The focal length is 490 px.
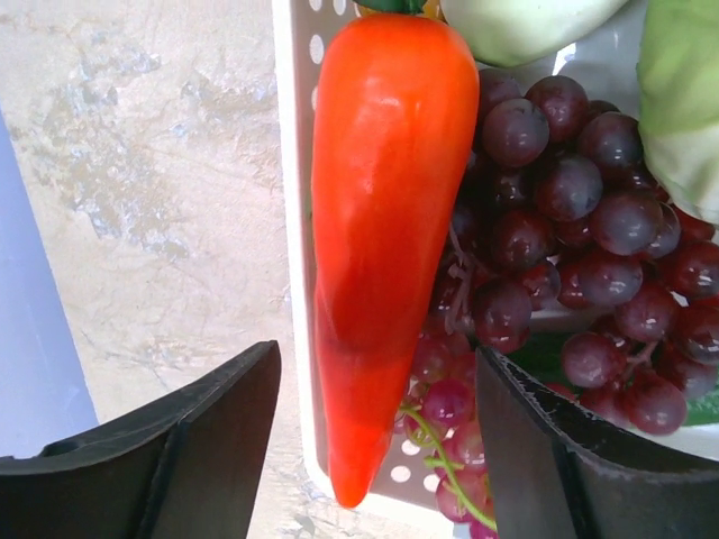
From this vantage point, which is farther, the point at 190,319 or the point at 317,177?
the point at 190,319

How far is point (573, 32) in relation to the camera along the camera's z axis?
5.63 inches

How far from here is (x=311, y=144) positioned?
15.4 centimetres

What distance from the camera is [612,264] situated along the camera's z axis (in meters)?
0.15

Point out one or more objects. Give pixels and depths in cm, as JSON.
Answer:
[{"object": "orange carrot", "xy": [390, 191], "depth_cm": 12.1}]

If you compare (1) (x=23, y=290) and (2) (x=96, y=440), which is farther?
(1) (x=23, y=290)

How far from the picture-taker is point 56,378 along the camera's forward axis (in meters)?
0.39

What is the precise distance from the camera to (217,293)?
0.30 m

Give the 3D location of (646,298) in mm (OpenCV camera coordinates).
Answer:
(97, 10, 155)

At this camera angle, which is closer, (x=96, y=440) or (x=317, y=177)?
(x=96, y=440)

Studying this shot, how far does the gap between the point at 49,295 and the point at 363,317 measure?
1.052ft

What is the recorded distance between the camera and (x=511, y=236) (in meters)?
0.15

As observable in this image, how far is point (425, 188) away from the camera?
12.2 cm

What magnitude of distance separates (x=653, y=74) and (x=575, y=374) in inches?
3.93

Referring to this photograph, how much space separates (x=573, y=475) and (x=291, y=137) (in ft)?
0.40

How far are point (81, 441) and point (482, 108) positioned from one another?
0.13 meters

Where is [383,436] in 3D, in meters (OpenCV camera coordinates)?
(0.009, 0.059, 0.172)

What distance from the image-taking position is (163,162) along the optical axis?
0.923 ft
